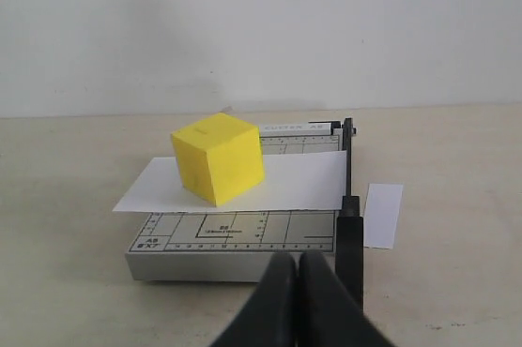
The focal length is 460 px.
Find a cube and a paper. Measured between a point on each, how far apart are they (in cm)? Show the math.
Cube: pixel (218, 147), depth ~ 40.9 cm
Paper: pixel (301, 180), depth ~ 45.9 cm
Gap in the image plane ~ 8.1 cm
Depth gap = 45.9 - 40.9 = 5.0 cm
Total distance = sqrt(gap in the image plane**2 + depth gap**2) = sqrt(8.1**2 + 5.0**2) = 9.5 cm
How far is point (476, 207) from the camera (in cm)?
45.5
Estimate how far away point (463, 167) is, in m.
0.521
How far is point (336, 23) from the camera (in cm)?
62.2
